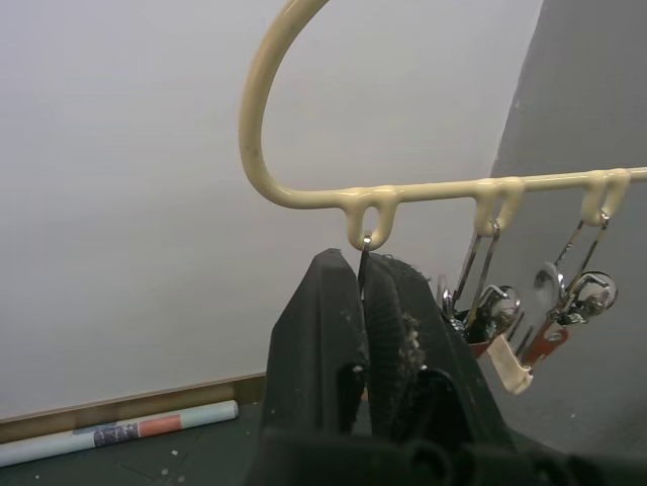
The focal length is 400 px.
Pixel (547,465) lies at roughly 0.049 metres from the camera.
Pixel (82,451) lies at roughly 0.913 metres from the camera.
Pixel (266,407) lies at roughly 0.062 metres from the camera.
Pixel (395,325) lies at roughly 0.071 metres from the camera.
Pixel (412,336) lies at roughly 0.068 metres from the camera.
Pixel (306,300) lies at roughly 0.075 metres from the camera.
